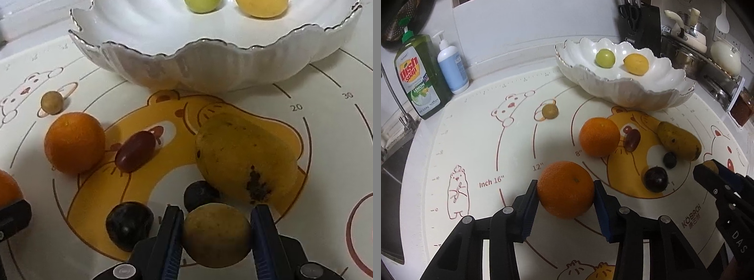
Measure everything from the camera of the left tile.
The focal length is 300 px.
### wondering how long the red grape at 135,148 is
[inches]
1.3

### How do the small brown fruit at 49,102 and the white scalloped bowl at 212,53 compare, which is closer to the camera?
white scalloped bowl

### The red grape at 135,148 or the mango at 244,163, farther from camera?
red grape

### the red grape at 135,148, width
[inches]
0.8

